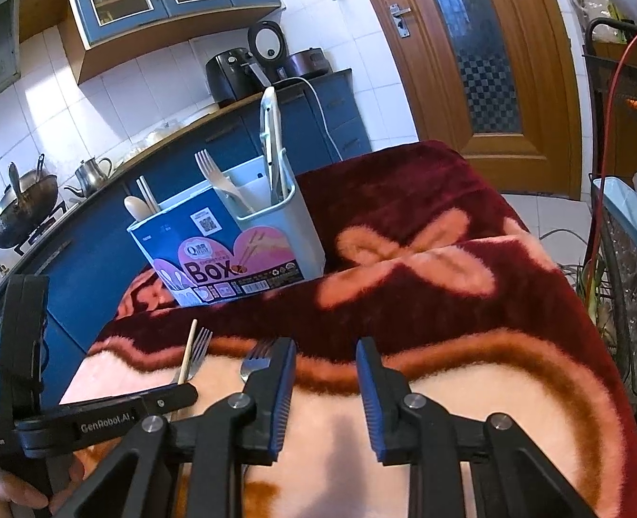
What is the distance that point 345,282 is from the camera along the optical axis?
243 millimetres

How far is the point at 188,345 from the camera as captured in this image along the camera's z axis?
9.75 inches

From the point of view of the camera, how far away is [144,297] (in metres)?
0.405

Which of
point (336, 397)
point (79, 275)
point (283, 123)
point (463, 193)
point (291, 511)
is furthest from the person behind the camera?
point (283, 123)

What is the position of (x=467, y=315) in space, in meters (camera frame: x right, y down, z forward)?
(0.096, 0.036, 0.169)

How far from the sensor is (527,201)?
1.142 meters

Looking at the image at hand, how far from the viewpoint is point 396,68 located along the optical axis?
3.887 feet

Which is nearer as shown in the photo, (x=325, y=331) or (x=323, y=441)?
(x=323, y=441)

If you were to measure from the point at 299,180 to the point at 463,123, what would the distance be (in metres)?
1.104

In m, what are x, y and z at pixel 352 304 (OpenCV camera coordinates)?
(0.026, 0.034, 0.220)

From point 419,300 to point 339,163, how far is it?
385mm

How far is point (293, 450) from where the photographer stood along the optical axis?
140 millimetres

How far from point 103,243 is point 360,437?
2.532 ft

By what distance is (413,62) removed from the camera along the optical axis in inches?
43.13

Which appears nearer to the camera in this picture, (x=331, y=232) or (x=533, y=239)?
(x=533, y=239)

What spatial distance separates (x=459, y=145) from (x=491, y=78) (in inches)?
15.67

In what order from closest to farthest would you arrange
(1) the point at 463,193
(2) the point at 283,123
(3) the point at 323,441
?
(3) the point at 323,441 → (1) the point at 463,193 → (2) the point at 283,123

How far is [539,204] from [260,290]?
1415 mm

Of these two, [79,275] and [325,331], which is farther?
[79,275]

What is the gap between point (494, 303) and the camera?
0.545ft

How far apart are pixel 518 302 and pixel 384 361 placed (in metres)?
0.098

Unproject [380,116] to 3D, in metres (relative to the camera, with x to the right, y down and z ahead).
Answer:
(0.327, -0.772, 1.417)

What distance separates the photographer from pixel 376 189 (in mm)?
372
